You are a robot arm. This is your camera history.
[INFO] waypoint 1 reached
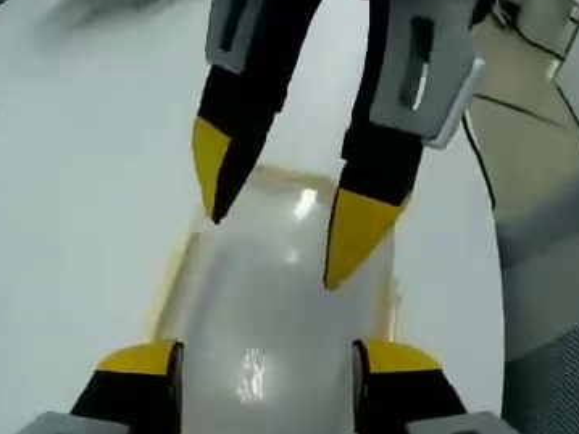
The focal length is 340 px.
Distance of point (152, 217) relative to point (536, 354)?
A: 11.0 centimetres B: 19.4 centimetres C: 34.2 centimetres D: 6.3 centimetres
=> C
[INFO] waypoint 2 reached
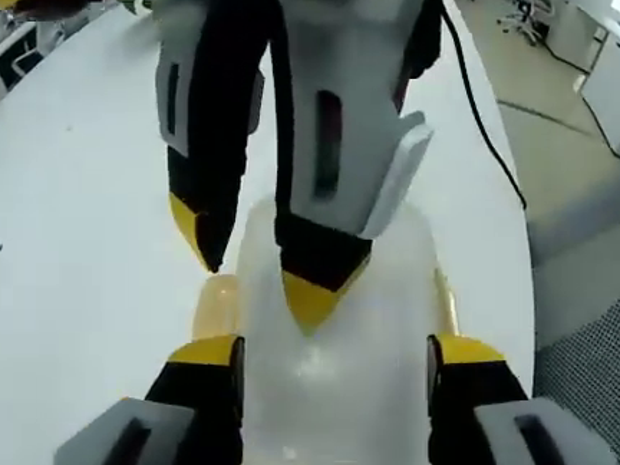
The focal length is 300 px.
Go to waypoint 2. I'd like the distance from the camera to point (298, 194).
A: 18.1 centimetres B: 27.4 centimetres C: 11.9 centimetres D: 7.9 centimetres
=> D
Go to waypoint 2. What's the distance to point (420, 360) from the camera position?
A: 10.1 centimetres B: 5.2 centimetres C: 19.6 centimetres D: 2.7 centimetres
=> C
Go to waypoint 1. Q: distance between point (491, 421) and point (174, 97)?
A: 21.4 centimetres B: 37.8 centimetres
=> B
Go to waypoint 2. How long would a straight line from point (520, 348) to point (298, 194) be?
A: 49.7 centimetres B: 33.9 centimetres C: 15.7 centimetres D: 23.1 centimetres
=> D
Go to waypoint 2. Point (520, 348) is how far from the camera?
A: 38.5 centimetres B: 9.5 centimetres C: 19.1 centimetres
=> C
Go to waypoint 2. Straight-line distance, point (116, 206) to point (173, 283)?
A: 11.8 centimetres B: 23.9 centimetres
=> A
